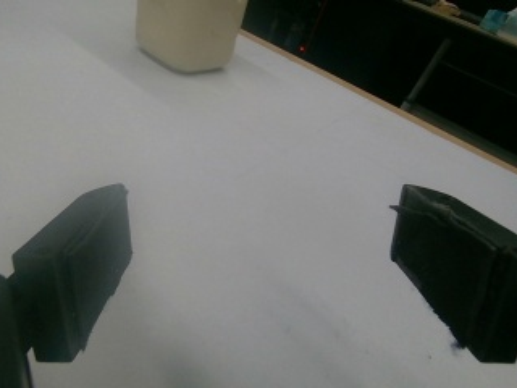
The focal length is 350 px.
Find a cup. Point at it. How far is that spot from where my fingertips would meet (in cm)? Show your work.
Where the fingertips would meet: pixel (261, 214), depth: about 11.2 cm
Cup: pixel (189, 31), depth: about 30.4 cm
Ahead = object depth - fingertip depth = 30.4 - 11.2 = 19.2 cm
Right of the fingertips: about -4.7 cm
Down from the fingertips: about -14.7 cm
Straight-line distance = sqrt(ahead^2 + right^2 + down^2) = sqrt(19.2^2 + (-4.7)^2 + (-14.7)^2) = 24.6 cm
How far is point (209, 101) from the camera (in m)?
0.306
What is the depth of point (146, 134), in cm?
23.8
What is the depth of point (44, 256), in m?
0.062
